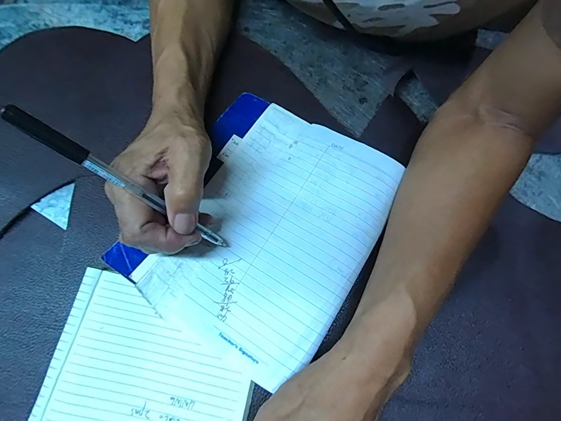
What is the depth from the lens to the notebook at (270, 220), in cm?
26.3
